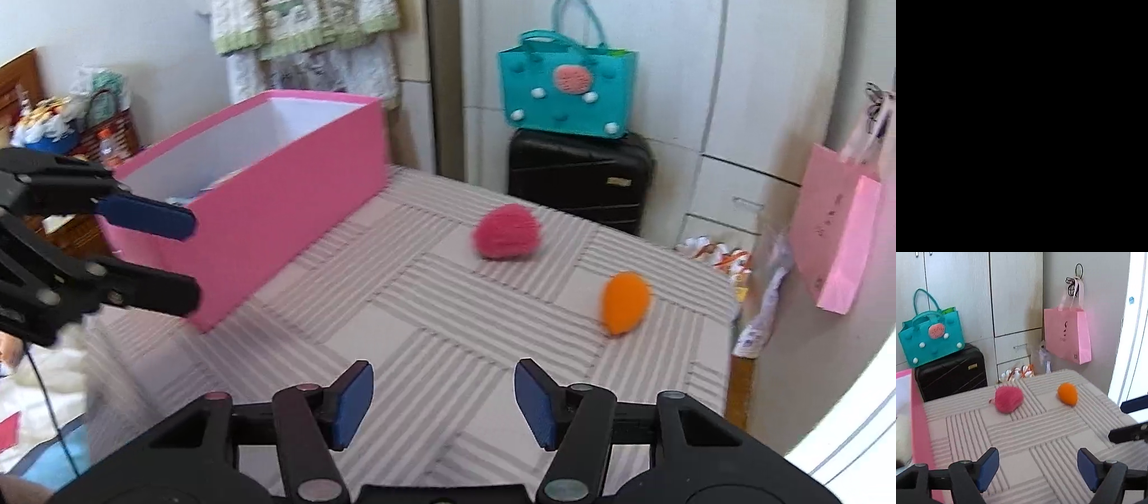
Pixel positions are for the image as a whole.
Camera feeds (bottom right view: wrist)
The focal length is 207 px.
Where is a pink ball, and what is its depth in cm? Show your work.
Location: (1008, 400)
Edge pixels: (1000, 413), (1014, 386)
Apparent span = √((1014 - 1000)² + (413 - 386)²) = 30 px
Actual span ≈ 6.1 cm
Depth = focal length · actual span / apparent span = 207 · 6.1 / 30 = 42.1 cm
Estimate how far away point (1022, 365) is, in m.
1.425
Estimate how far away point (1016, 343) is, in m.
1.306
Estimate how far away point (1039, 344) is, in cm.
138.8
